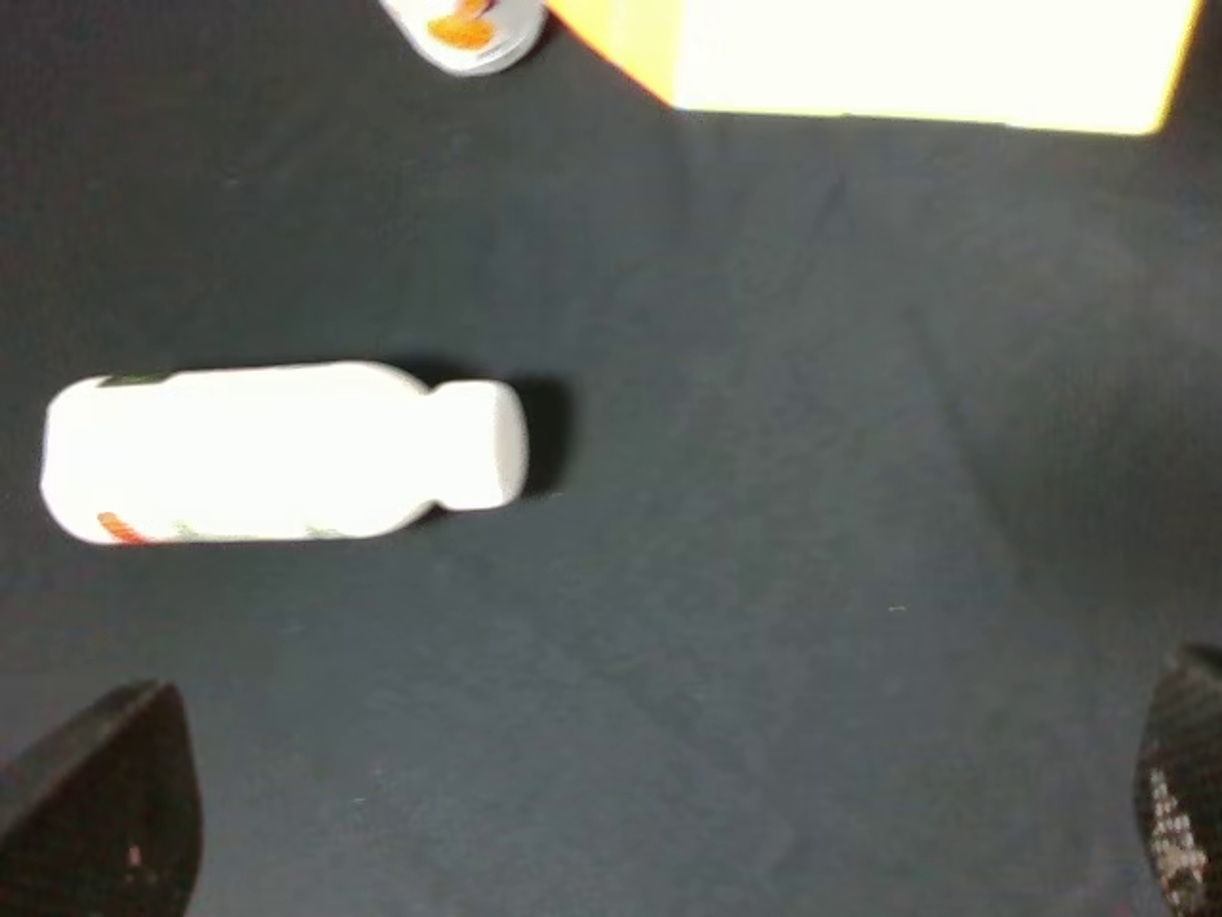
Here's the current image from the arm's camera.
width across the white plastic bottle near 329,449 (cm): 5.6
physical length of the white plastic bottle near 329,449 (cm): 15.7
camera range to the white plastic bottle near 329,449 (cm): 36.7
